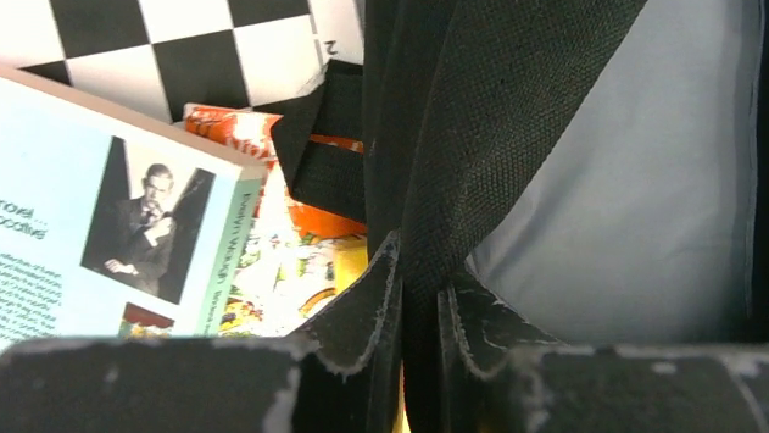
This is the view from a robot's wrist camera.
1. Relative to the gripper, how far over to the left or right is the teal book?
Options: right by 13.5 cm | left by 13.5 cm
left by 13.5 cm
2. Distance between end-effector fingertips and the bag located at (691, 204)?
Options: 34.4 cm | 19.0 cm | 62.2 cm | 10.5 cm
19.0 cm
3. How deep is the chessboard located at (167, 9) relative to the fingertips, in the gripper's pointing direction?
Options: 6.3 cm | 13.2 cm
13.2 cm
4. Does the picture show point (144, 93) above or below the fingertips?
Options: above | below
above
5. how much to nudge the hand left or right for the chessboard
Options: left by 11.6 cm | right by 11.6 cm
left by 11.6 cm
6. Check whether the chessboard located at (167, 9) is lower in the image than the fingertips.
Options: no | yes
no
